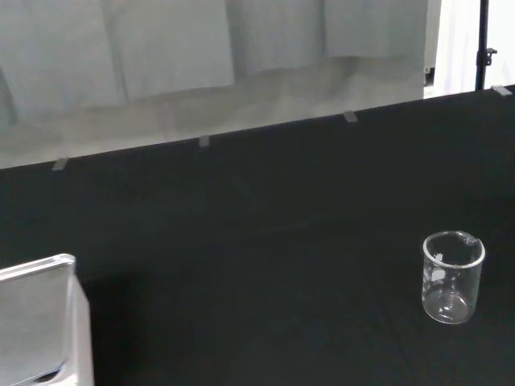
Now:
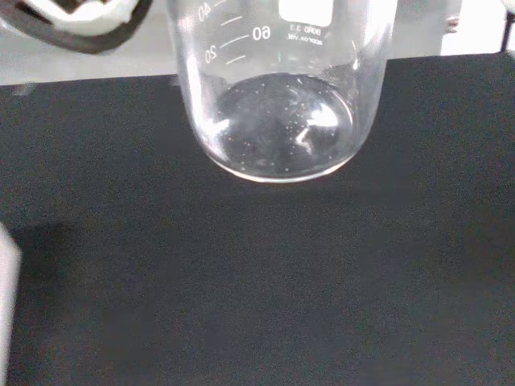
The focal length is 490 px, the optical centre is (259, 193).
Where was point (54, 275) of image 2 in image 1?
[120, 318]
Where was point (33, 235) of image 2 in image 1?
[90, 286]
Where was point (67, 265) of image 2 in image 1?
[131, 308]
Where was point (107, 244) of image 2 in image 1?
[164, 285]
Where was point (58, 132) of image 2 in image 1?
[91, 196]
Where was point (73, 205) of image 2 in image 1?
[123, 256]
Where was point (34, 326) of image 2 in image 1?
[113, 365]
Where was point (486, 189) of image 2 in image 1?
[497, 199]
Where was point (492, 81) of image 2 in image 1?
[476, 113]
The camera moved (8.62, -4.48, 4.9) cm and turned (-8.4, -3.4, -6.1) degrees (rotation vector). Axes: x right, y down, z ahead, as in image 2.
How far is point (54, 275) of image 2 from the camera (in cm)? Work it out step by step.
Match in image 1: (120, 318)
Lens distortion: small
Corrected for the turn = (120, 318) rotated by (8.4, 3.4, 6.1) degrees = (146, 229)
Disparity in x = 146 - 54 = 92 px
Pixels from centre = 146 - 259 = -113 px
Depth = (focal length * move right - pixels from centre * move ahead) / disparity = (490 * 8.62 - (-113) * 4.9) / 92 = (4223.8 - (-553.7)) / 92 = 4777.5 / 92 = 51.9 cm
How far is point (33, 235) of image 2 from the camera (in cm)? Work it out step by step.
Match in image 1: (90, 286)
Lens distortion: small
Corrected for the turn = (90, 286) rotated by (8.4, 3.4, 6.1) degrees = (119, 196)
Disparity in x = 119 - 33 = 86 px
Pixels from centre = 119 - 259 = -140 px
Depth = (focal length * move right - pixels from centre * move ahead) / disparity = (490 * 8.62 - (-140) * 4.9) / 86 = (4223.8 - (-686)) / 86 = 4909.8 / 86 = 57.1 cm
